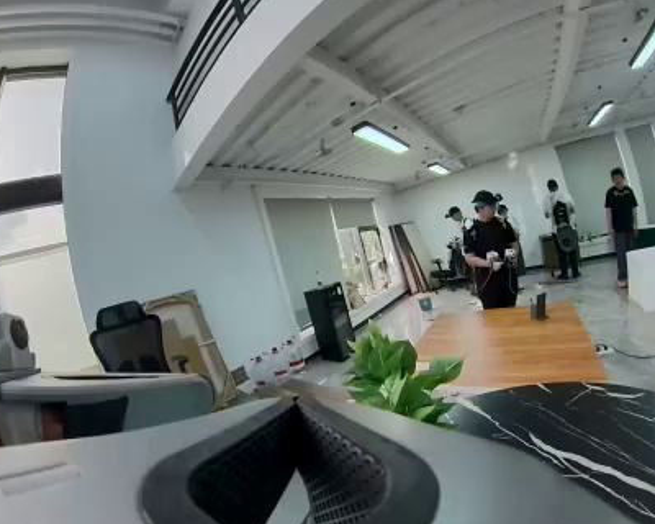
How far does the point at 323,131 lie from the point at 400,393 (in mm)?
2983

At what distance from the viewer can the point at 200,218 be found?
8.553 ft

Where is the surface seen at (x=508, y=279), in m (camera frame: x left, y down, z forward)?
(-1.666, 0.134, 2.033)

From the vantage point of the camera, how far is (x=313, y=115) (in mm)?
2426

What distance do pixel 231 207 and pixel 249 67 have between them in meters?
1.883

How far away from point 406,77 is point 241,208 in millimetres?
2406

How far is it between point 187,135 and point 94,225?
1.252 metres

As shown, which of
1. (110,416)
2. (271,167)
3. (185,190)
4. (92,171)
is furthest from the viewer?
(271,167)

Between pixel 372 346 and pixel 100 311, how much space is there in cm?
186.3

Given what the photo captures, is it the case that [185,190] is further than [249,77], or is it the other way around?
[185,190]

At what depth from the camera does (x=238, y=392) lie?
2.363m

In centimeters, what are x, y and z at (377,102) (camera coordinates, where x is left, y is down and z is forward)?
(-51.2, -157.6, 223.6)

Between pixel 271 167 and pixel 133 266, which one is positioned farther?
pixel 271 167

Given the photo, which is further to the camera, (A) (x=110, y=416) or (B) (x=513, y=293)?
(B) (x=513, y=293)

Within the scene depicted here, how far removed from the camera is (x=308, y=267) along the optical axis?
3.753 m

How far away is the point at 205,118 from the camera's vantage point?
174.3cm

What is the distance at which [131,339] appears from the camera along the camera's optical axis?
1.369 metres

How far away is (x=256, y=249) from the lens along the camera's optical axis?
10.085 ft

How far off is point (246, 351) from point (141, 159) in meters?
2.462

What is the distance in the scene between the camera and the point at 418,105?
2702 millimetres

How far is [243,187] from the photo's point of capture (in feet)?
10.271

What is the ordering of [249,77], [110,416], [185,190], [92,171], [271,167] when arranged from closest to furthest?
1. [110,416]
2. [249,77]
3. [92,171]
4. [185,190]
5. [271,167]

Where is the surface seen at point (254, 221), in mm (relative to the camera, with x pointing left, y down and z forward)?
(952, -537, 3151)
